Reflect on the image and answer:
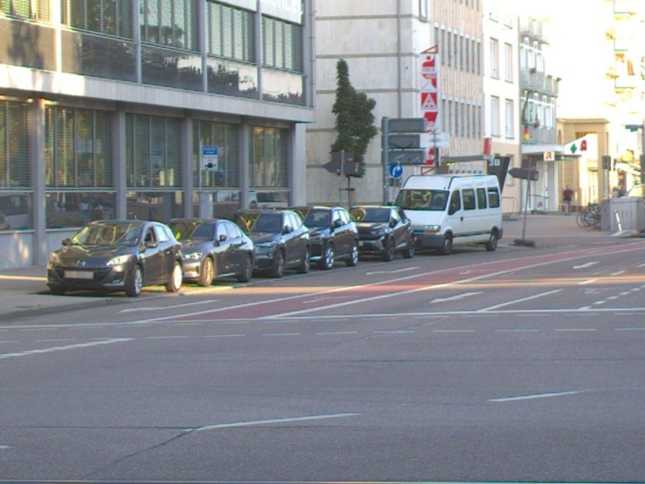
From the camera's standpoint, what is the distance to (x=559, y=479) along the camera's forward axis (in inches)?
504

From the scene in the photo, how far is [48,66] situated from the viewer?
5897 cm

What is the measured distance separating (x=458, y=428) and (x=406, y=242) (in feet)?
179

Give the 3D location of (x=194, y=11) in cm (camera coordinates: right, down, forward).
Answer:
(-376, -671, 7248)

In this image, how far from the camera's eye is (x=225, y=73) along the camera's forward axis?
75066 millimetres

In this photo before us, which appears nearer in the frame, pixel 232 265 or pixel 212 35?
pixel 232 265

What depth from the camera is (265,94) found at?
78.7m

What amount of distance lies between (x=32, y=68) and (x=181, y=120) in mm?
17755

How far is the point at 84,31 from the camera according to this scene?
61.9 meters

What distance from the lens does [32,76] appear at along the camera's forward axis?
58.0 meters

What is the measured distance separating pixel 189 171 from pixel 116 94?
24.5ft

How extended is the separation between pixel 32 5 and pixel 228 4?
16.5m

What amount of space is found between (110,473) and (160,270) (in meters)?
35.3

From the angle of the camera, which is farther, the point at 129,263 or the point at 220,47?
the point at 220,47

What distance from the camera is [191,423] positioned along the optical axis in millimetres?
16035

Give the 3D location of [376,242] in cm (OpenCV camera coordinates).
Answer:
(145, -1, 6692)

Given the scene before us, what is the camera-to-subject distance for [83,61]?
62.0 m

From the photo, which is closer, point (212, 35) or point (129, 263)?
point (129, 263)

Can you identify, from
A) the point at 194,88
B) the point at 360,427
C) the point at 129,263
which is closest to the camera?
the point at 360,427

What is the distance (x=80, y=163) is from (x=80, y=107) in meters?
1.44

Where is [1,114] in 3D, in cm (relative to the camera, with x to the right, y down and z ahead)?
(-757, -298, 5861)

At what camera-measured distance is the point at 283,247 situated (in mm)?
58741

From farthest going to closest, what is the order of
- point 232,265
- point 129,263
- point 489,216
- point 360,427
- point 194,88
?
point 489,216
point 194,88
point 232,265
point 129,263
point 360,427
